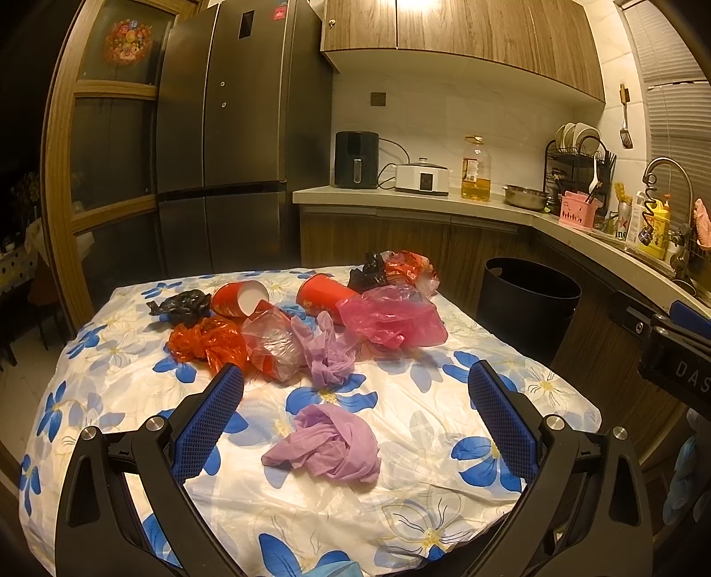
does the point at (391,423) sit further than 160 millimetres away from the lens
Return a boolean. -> true
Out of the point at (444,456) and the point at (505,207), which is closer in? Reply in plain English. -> Looks like the point at (444,456).
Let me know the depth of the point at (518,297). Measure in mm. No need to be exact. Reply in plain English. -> Somewhere near 415 millimetres.
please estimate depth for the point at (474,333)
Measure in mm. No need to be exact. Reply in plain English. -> 427 millimetres from the camera.
